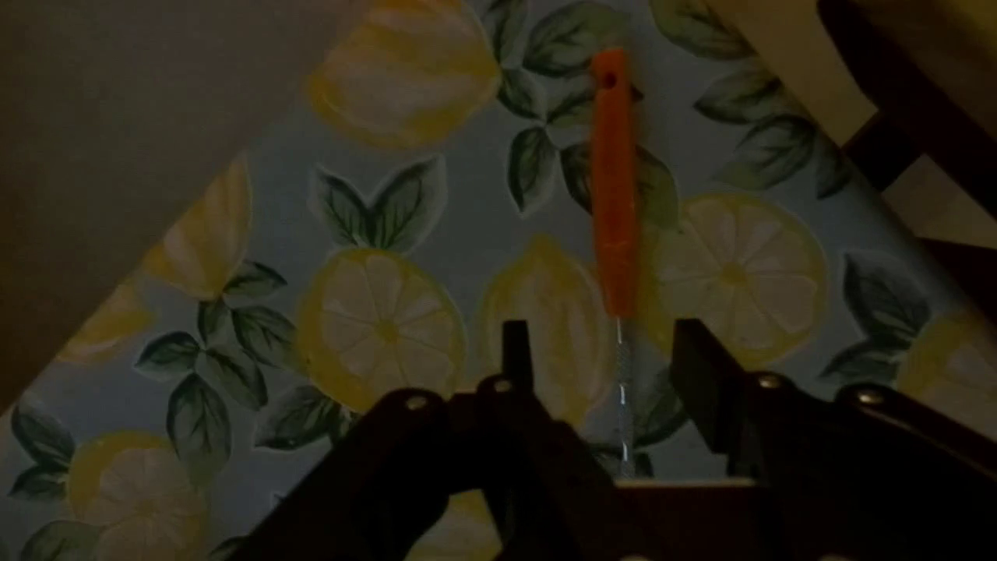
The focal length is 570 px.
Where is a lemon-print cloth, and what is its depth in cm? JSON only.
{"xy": [385, 232], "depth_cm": 24.9}
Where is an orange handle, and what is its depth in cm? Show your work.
Location: (614, 153)
Edges: (609, 51), (617, 316)
Size in the image = sqrt((617 - 609)**2 + (316 - 51)**2) = 265 px
Physical size ~ 10.6 cm
Depth = focal length * physical size / size in the image = 570 * 10.6 / 265 = 22.8 cm
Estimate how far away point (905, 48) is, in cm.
18.4
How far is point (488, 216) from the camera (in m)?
0.243
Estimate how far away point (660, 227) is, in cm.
23.6
